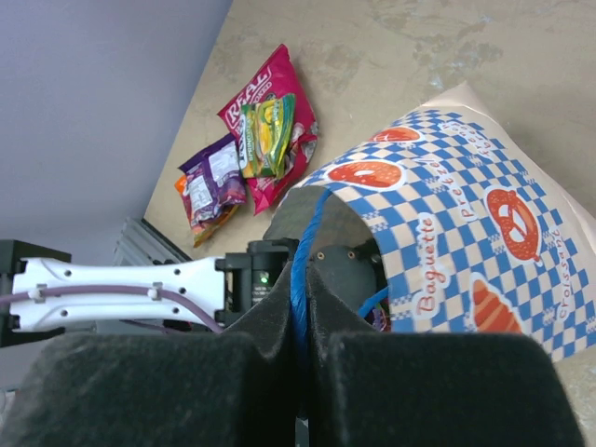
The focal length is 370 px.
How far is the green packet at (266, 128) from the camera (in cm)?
60.7
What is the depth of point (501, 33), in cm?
49.2
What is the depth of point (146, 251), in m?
0.84
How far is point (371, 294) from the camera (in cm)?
25.7
